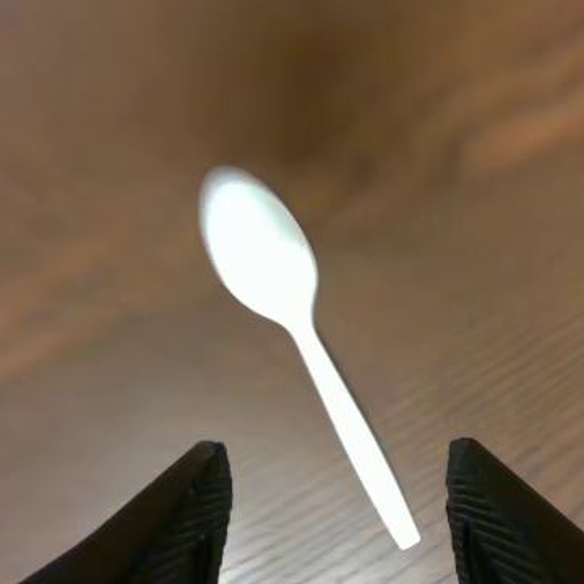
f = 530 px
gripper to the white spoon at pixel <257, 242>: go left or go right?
left
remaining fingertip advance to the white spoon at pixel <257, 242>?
126mm
